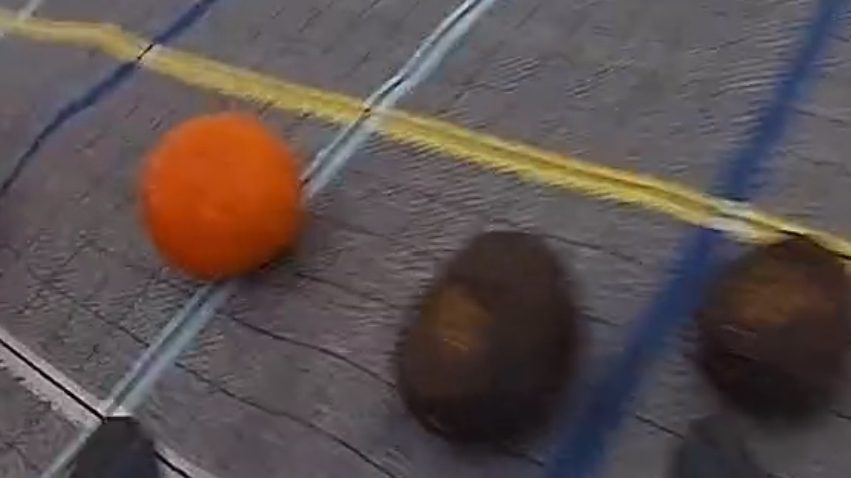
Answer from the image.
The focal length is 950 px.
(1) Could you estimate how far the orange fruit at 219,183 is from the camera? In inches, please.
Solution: 8in from the camera.
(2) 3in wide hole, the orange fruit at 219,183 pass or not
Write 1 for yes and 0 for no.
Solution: 1
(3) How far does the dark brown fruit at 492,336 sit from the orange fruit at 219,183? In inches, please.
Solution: About 3in, straight-line.
